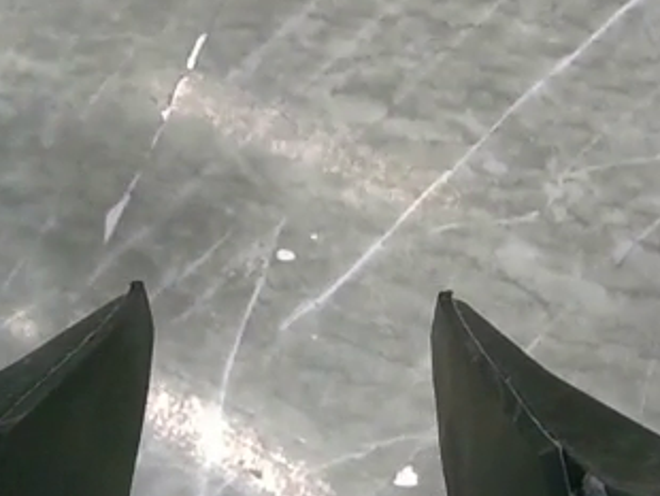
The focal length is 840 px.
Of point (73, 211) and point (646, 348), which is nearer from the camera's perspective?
point (646, 348)

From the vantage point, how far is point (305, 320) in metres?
0.365

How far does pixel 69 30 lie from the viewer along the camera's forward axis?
1.370ft

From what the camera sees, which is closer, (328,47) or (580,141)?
(580,141)

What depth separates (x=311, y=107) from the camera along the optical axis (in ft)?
1.244

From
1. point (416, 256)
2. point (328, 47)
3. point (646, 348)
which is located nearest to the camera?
point (646, 348)

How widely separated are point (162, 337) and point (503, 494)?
30.3 centimetres

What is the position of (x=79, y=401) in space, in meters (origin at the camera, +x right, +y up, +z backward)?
(-0.032, -0.020, -0.107)

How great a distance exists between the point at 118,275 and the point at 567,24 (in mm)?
231

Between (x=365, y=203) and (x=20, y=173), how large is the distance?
0.176 meters

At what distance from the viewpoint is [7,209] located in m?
0.411

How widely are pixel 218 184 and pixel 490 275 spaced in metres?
0.130

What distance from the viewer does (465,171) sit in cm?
35.8

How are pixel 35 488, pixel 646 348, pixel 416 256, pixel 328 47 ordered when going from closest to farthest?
pixel 35 488 < pixel 646 348 < pixel 416 256 < pixel 328 47

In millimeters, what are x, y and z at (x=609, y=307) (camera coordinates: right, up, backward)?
(111, -24, -336)

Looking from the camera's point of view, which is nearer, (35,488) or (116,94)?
(35,488)

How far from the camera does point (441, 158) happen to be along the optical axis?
1.185 ft

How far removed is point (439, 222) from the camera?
0.357 meters

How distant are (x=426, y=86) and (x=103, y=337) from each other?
0.271 metres

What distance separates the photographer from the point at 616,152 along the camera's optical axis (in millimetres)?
343

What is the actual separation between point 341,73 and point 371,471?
0.571 ft

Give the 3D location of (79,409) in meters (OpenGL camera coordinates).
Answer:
(-0.032, -0.021, -0.107)

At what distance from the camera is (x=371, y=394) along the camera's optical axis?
0.354 m
